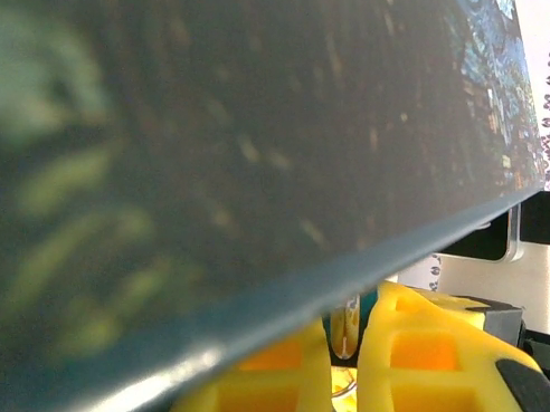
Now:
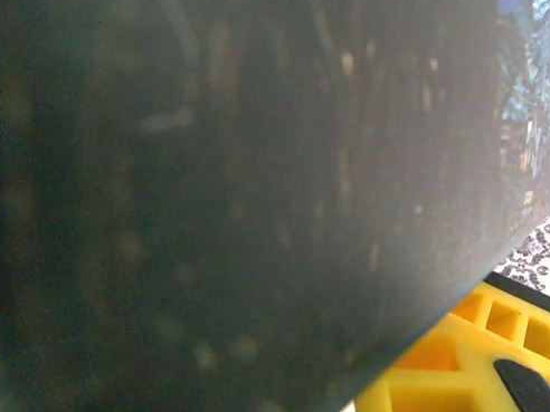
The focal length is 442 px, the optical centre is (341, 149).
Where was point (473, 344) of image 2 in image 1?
on the gripper
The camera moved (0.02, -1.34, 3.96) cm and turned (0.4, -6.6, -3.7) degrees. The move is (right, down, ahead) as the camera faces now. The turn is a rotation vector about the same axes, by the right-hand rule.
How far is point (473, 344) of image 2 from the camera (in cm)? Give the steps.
Same point in image 1: it moves with the camera, so can't triangulate
Estimated depth ≈ 6.8 cm
